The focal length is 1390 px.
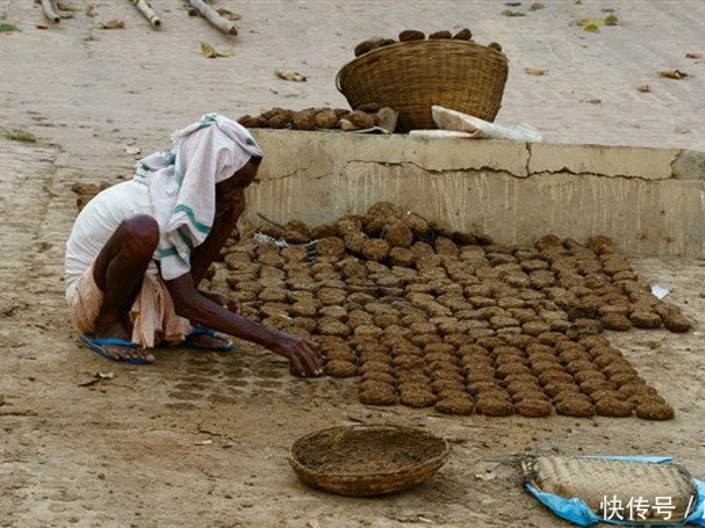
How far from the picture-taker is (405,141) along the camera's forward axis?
23.9 feet

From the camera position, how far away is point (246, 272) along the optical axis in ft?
21.6

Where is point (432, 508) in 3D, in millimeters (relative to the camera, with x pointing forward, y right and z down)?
(4171, 241, 735)

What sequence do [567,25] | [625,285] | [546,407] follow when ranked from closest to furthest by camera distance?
[546,407]
[625,285]
[567,25]

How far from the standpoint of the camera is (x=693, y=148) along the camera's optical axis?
9471 mm

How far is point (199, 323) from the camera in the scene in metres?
5.16

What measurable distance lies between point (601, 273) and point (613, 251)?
1.12ft

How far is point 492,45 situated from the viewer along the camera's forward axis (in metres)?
7.74

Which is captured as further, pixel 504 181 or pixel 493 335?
pixel 504 181

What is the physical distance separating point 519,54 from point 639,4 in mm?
2330

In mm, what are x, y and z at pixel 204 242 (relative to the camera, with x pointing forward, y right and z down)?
(5480, -584, -86)

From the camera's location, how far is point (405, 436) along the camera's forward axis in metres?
4.53

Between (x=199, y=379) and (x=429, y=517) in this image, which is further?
(x=199, y=379)

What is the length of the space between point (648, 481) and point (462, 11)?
9745mm

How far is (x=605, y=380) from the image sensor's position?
17.4 ft

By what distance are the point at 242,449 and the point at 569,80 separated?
746 centimetres

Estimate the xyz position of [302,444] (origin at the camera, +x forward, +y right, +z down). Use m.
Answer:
(4.45, -0.16, 0.58)

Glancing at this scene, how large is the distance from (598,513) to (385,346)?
1.72 meters

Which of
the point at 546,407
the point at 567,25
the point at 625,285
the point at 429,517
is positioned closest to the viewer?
the point at 429,517

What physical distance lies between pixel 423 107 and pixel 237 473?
3760 mm

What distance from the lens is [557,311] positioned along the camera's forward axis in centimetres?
625

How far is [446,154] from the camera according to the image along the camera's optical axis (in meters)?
7.29

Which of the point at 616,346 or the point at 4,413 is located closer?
the point at 4,413
